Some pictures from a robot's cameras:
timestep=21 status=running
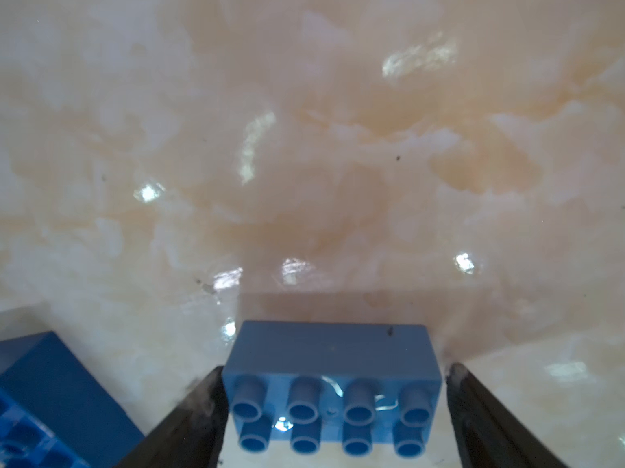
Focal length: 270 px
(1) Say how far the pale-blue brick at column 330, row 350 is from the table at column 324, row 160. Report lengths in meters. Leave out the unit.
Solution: 0.053
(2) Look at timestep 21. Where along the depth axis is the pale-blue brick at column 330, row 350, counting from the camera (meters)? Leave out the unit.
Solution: 0.085
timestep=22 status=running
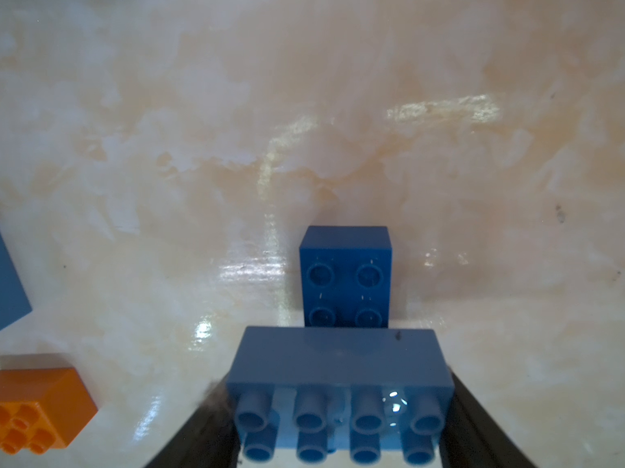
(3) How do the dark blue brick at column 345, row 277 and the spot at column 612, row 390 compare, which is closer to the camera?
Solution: dark blue brick at column 345, row 277
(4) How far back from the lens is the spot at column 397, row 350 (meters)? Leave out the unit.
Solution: 0.081
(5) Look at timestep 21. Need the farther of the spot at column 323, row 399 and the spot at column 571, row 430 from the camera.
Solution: spot at column 571, row 430
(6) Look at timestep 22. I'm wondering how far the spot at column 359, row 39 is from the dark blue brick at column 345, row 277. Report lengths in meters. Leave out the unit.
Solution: 0.074
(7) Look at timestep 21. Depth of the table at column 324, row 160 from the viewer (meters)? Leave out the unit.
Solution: 0.072
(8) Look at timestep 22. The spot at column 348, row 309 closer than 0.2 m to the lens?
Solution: yes
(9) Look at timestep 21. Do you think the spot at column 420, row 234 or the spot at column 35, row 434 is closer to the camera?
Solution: spot at column 420, row 234
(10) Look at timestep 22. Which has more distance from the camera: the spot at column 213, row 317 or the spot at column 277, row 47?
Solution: spot at column 213, row 317
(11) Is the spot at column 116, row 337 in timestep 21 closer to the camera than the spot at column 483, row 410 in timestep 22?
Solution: no
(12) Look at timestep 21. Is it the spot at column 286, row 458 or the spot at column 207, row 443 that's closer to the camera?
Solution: spot at column 207, row 443
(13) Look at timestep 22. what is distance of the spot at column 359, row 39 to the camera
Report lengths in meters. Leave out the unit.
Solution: 0.088
